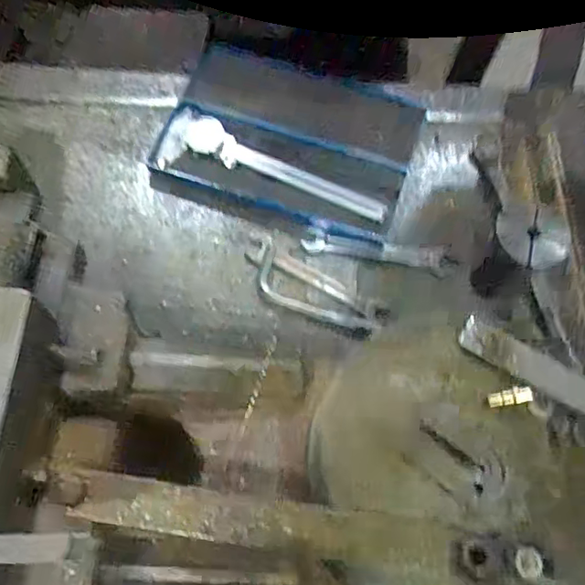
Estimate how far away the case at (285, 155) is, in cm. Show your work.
Edge pixels: (177, 101), (405, 176)
True size parallel to the image plane ≈ 24.2 cm
Apparent size = √((405 − 177)² + (176 − 101)²) = 240 px
Focal length ≈ 590 px
Depth = focal length × true size ÷ apparent size = 590 × 24.2 ÷ 240 = 59.5 cm
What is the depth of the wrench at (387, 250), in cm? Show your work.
Edge pixels: (299, 243), (455, 261)
True size parallel to the image plane ≈ 14.8 cm
Apparent size = √((455 − 299)² + (261 − 243)²) = 157 px
Depth = focal length × true size ÷ apparent size = 590 × 14.8 ÷ 157 = 55.6 cm
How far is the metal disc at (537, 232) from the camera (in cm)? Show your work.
Edge pixels: (496, 236), (570, 236)
True size parallel to the image plane ≈ 6.0 cm
Apparent size = 570 − 496 = 74 px
Depth = focal length × true size ÷ apparent size = 590 × 6.0 ÷ 74 = 47.8 cm
